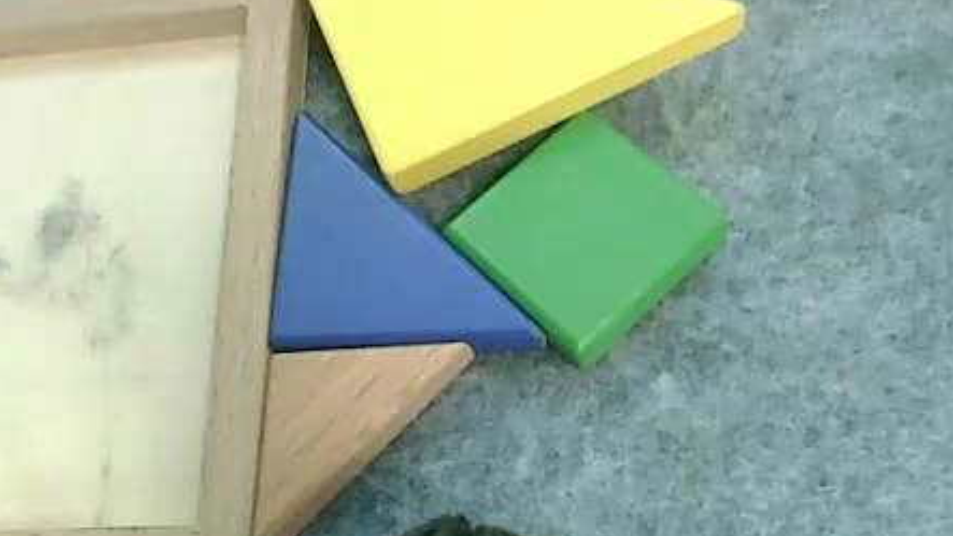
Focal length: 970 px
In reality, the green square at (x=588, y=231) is 0.034 m wide.
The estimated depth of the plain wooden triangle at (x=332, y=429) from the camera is 0.158 m.
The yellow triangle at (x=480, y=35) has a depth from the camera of 0.171 m.
